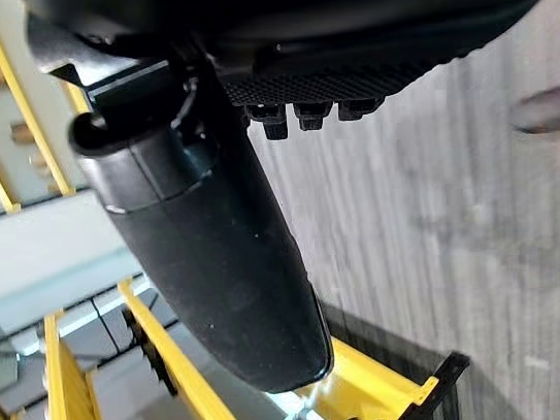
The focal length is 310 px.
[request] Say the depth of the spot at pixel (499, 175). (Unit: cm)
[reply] Approximately 54.3 cm.
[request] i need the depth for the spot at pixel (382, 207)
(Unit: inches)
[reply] Approximately 30.7 in.
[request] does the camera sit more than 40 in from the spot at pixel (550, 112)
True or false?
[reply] False.
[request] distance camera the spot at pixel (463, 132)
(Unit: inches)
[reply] Approximately 22.2 in.
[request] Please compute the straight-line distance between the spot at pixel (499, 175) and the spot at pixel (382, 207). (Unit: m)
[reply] Approximately 0.274 m.
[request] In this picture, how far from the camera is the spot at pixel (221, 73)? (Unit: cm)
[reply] Approximately 6.1 cm.
